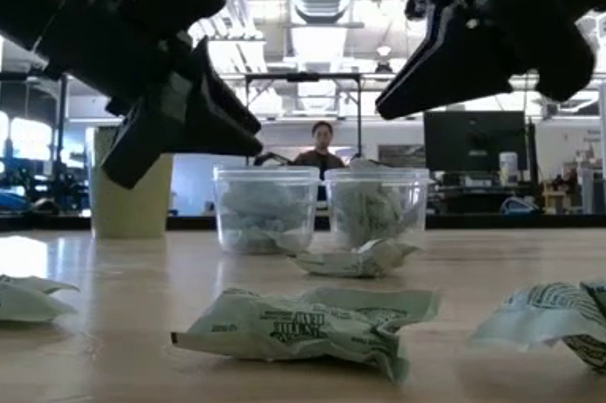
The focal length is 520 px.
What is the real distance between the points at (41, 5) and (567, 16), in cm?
27.3
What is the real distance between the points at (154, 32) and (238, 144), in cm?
9.7
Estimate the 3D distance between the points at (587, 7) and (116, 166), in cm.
27.9
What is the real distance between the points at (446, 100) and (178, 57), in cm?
18.8
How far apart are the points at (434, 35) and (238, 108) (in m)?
0.150
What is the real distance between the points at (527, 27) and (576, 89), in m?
0.039
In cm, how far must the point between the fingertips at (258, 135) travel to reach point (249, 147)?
1.8
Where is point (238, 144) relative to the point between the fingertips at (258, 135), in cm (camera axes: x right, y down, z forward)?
-1.2, 0.7, -2.1
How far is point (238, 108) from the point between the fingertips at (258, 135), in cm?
2.5
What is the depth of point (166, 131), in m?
0.269
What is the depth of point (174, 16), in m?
0.306
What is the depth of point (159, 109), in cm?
26.1
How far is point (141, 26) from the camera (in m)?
0.304
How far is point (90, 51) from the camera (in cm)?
30.6
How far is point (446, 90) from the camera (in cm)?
31.1
